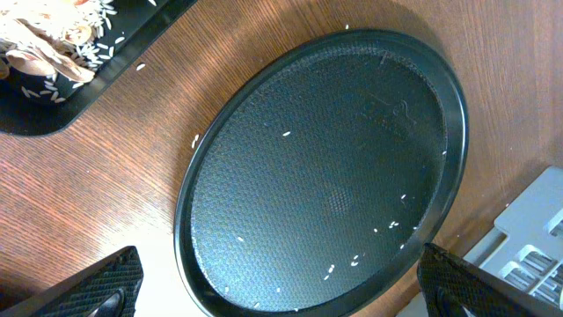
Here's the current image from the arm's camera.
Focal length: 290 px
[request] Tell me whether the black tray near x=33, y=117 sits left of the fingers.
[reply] Yes
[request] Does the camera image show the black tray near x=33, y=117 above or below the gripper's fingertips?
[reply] Above
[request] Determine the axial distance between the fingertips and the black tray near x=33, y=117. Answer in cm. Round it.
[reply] About 9 cm
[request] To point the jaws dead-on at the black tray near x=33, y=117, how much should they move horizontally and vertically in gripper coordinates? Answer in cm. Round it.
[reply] Left: 15 cm and up: 2 cm
